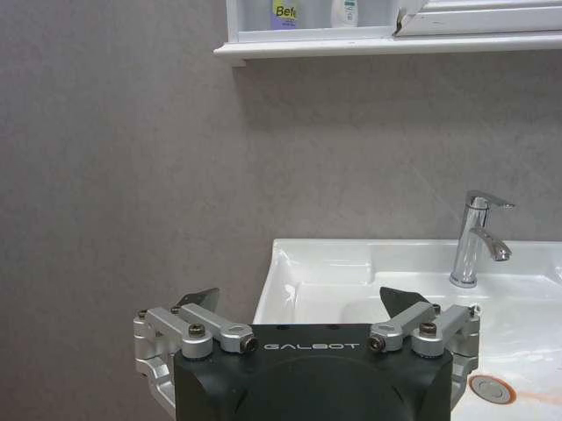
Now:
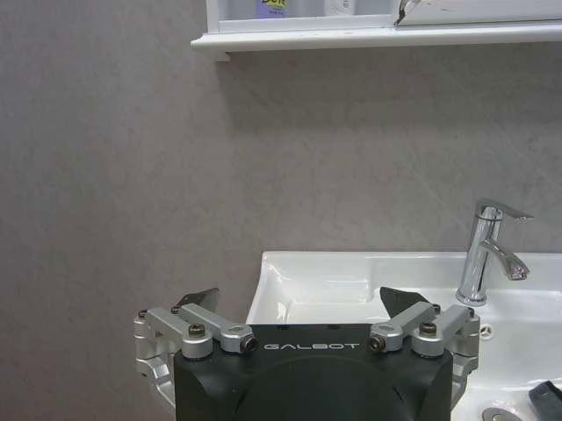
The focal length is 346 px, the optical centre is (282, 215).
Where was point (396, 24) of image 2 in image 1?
[394, 35]
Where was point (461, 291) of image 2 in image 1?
[454, 275]
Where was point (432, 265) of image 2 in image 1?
[428, 251]
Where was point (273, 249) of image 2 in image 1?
[283, 236]
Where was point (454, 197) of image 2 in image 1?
[448, 190]
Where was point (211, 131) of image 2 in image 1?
[227, 129]
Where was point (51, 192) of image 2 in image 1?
[81, 184]
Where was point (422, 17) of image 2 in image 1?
[417, 29]
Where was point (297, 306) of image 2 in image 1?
[305, 287]
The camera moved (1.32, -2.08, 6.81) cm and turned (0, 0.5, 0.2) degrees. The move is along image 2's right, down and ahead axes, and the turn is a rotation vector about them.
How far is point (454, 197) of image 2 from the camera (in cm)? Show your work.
In image 1: (448, 190)
Lens distortion: small
Corrected for the turn = (448, 190) rotated by (0, -0.5, -0.2) degrees = (444, 190)
Parallax in x = 444 - 454 = -10 px
Pixels from centre = 444 - 282 = 162 px
Depth = (focal length · move right - pixels from centre · move ahead) / parallax = (346 · 1.32 - 162 · 6.81) / (-10) = (456.72 - 1103.22) / (-10) = -646.5 / (-10) = 64.7 cm
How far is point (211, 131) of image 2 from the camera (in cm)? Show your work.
In image 1: (227, 129)
Lens distortion: small
Corrected for the turn = (227, 129) rotated by (0, -0.5, -0.2) degrees = (224, 129)
Parallax in x = 224 - 211 = 13 px
Pixels from centre = 224 - 282 = -58 px
Depth = (focal length · move right - pixels from centre · move ahead) / parallax = (346 · 1.32 - (-58) · 6.81) / 13 = (456.72 - (-394.98)) / 13 = 851.7 / 13 = 65.5 cm
